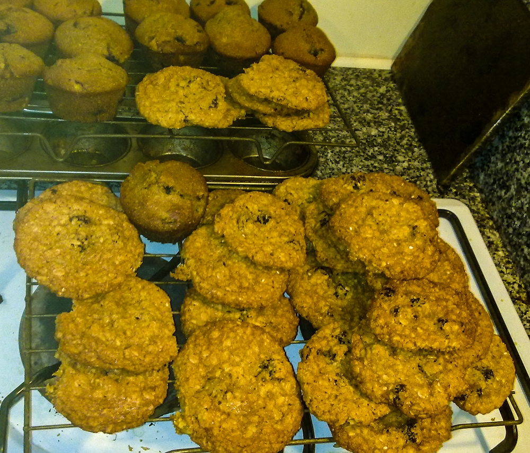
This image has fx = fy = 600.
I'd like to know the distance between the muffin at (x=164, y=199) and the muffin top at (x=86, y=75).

Around 5.3 in, point to point.

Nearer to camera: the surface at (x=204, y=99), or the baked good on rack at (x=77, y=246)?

The baked good on rack at (x=77, y=246) sits closer.

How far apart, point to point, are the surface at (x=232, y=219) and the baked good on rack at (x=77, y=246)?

The distance is about 4.9 in.

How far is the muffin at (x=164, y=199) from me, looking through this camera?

The depth is 19.9 in.

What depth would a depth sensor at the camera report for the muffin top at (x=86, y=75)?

20.8 in, roughly.

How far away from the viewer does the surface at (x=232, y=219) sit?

Roughly 19.3 in from the viewpoint.

